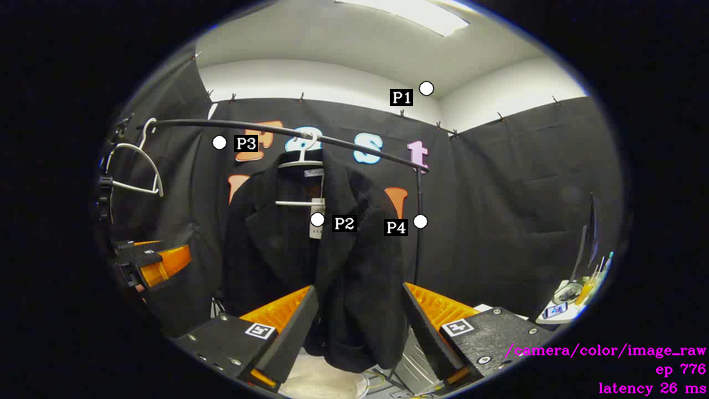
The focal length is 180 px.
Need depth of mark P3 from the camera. 34.5 inches
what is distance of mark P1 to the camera 79.5 inches
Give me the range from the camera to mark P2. 15.1 inches
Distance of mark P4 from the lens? 23.1 inches
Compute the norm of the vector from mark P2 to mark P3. 43.3 inches
